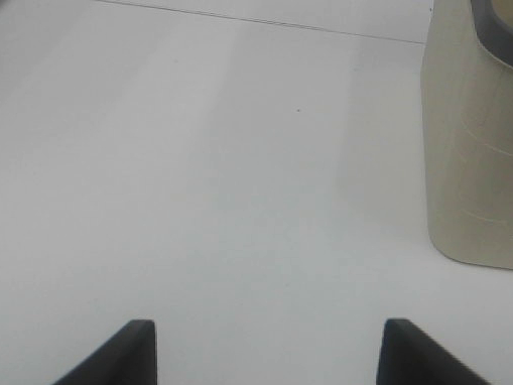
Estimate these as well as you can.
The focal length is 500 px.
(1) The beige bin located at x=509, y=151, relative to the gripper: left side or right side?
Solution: Right.
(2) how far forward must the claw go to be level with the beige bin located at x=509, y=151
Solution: 22.7 centimeters.
